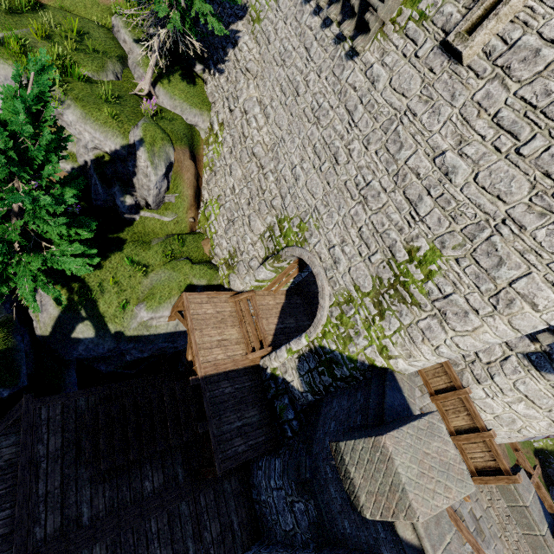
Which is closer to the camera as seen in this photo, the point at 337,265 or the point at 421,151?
the point at 421,151

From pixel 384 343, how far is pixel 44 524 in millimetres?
9970

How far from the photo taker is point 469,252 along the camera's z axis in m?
5.68

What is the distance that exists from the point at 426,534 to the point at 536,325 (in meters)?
4.35

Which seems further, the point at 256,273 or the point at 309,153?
the point at 256,273

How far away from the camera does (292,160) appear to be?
10.0 meters

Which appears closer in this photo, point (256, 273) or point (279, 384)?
point (279, 384)

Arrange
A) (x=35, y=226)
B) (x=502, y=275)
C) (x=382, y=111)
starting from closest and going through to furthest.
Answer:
1. (x=502, y=275)
2. (x=382, y=111)
3. (x=35, y=226)

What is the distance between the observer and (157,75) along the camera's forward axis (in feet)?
42.2

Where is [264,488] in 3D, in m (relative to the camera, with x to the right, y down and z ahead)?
(-0.44, 7.34, 9.61)

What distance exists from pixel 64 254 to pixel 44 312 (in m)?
3.28

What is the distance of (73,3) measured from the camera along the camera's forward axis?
42.7 ft

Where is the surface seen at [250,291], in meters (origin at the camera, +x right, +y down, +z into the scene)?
(-1.11, 0.60, 11.70)

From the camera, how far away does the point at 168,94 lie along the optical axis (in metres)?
12.8

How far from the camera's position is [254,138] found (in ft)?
37.1

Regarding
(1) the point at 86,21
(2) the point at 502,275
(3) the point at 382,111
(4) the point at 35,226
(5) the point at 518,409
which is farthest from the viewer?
(1) the point at 86,21

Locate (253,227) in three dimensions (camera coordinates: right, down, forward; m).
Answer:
(-0.98, -2.05, 11.41)

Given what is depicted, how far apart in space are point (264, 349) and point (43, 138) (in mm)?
8660

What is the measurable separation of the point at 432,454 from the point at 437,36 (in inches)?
347

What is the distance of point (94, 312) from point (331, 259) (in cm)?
908

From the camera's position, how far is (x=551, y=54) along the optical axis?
4.79 m

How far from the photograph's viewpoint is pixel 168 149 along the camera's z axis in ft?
37.2

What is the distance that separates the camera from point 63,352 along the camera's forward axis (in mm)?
10633
